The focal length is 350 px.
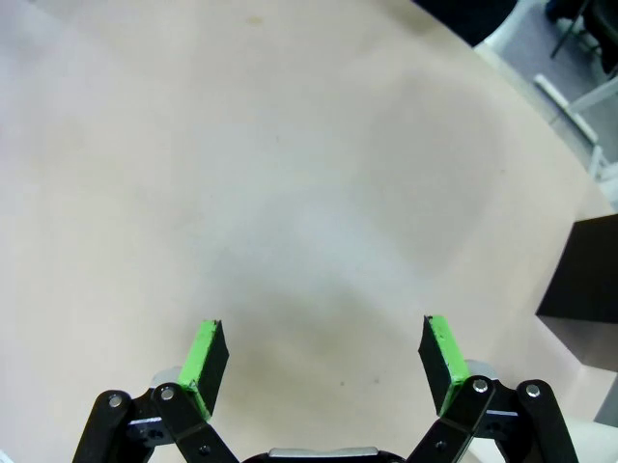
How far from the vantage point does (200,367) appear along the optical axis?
105 millimetres

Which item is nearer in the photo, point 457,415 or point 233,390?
point 457,415

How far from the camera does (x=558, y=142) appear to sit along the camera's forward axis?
298mm

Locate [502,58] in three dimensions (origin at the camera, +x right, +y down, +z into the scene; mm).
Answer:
(921, -864, 1336)

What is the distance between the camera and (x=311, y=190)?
25.6cm

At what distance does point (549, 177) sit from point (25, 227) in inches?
18.95

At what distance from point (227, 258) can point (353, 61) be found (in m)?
0.192

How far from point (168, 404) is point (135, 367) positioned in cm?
17.1

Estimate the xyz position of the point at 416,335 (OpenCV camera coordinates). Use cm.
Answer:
(8.4, 7.4, 25.8)

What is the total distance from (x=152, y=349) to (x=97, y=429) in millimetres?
169

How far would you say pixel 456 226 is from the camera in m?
0.270

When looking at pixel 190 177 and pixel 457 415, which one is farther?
pixel 190 177

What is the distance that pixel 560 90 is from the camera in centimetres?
137.9

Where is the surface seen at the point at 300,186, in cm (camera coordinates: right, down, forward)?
(-0.6, -3.9, 25.5)

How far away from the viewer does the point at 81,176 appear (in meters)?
0.231

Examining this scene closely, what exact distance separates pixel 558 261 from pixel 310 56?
0.301 m

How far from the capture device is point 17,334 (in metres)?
0.211

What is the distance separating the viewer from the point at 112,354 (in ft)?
0.736

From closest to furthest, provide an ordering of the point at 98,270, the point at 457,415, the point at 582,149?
the point at 457,415 → the point at 98,270 → the point at 582,149

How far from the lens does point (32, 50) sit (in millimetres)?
229

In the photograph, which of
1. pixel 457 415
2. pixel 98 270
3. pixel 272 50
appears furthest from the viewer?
pixel 272 50

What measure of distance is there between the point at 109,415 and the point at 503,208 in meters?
0.313
